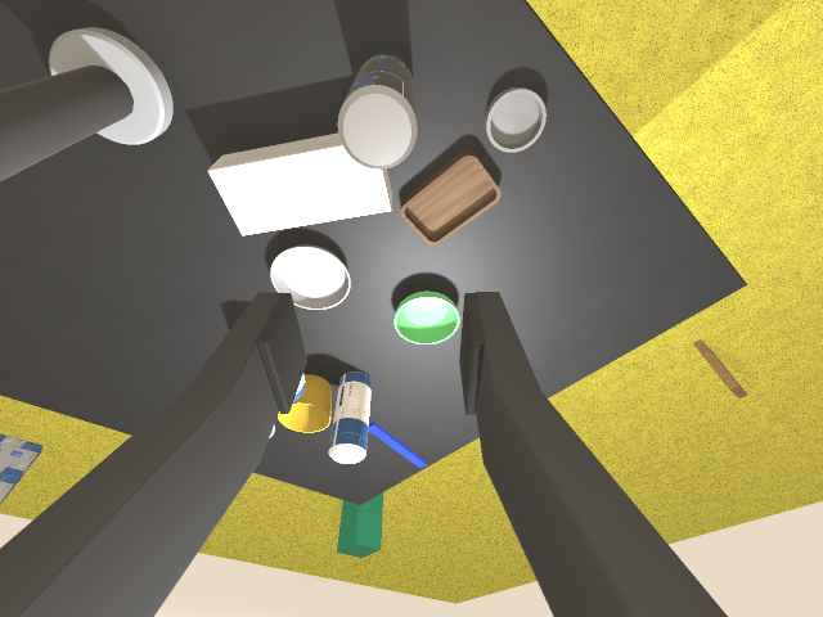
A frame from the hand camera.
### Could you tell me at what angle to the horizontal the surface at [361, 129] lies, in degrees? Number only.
0

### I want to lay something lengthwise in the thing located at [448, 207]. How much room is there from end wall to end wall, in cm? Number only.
9.1

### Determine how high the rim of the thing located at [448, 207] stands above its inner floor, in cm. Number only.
1.2

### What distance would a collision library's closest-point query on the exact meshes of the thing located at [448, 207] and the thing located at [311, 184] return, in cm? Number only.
1.3

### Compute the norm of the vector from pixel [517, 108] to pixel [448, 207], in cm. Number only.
11.7

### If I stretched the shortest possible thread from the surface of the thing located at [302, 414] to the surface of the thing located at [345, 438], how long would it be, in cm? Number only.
1.2

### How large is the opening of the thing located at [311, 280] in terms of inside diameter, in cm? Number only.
9.3

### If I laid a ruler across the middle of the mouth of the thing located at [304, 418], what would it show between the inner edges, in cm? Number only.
7.9

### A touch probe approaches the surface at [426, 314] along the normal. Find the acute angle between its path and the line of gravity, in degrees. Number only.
0

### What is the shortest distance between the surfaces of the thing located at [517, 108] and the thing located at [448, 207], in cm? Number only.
1.9

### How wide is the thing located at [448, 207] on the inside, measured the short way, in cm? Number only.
5.6

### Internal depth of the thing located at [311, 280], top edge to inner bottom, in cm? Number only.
1.4

